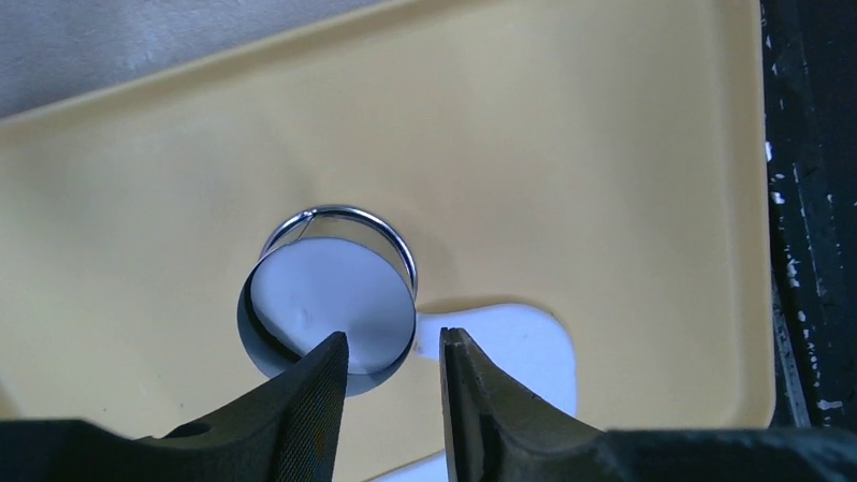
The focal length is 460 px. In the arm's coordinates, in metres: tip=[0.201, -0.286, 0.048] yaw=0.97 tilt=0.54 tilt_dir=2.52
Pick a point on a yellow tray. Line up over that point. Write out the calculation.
Yellow tray: pixel (537, 128)
Going straight down, the gripper lands at: (401, 332)
Offset right in the picture ~ 0.049 m
Offset up in the picture ~ 0.065 m
Picture right, in the arm's axes = (cos(yaw), sin(yaw)) = (cos(0.97), sin(0.97)) = (0.565, 0.825)
Picture up, in the arm's axes = (-sin(yaw), cos(yaw)) = (-0.825, 0.565)
Move = offset right * picture right + offset up * picture up = 0.049 * (0.565, 0.825) + 0.065 * (-0.825, 0.565) = (-0.026, 0.077) m
Target = tip + move = (0.201, -0.286) + (-0.026, 0.077) = (0.175, -0.209) m
Distance to move = sqrt((-0.026)**2 + 0.077**2) = 0.081 m
Lined up to begin with (within 0.02 m)? 0.081 >= 0.02, so no
